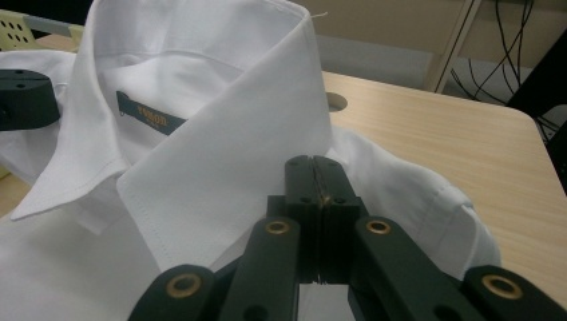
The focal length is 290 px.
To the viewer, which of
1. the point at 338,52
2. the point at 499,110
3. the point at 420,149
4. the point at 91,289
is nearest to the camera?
the point at 91,289

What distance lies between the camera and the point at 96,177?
0.095 metres

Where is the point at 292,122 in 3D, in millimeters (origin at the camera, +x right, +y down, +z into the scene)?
(3, -14, 109)

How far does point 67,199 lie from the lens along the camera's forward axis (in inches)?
3.76

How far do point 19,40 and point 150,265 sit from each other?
0.393m

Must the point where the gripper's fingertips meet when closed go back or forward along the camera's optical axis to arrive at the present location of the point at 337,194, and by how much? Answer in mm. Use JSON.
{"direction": "back", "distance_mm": 32}

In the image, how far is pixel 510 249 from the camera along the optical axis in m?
0.227

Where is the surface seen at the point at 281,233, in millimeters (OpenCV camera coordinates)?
(0, 17, 66)

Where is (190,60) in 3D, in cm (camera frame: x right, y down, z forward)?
(-5.2, -5.6, 16.3)

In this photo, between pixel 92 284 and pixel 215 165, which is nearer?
pixel 215 165

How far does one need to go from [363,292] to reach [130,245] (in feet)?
0.697

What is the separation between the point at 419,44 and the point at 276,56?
1.596 metres

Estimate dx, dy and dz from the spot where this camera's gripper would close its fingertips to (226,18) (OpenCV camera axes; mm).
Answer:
(-38, -81, 39)

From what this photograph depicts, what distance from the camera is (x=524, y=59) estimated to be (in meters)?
1.240

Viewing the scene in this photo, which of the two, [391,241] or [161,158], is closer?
[391,241]

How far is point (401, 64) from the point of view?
6.827 feet

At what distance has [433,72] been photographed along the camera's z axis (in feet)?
5.096

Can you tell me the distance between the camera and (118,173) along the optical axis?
9.4cm

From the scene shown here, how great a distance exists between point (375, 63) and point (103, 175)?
2231 millimetres

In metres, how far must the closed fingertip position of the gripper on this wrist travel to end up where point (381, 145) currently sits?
0.232

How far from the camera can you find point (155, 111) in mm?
153

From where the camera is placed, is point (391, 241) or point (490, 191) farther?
point (490, 191)

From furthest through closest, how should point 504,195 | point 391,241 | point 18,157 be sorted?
point 504,195, point 18,157, point 391,241

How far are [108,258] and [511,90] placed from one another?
7.142 ft

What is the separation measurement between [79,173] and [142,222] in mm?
31

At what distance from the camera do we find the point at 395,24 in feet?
4.633

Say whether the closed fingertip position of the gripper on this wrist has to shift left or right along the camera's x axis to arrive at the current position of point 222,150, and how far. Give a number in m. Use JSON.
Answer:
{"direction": "left", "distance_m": 0.028}
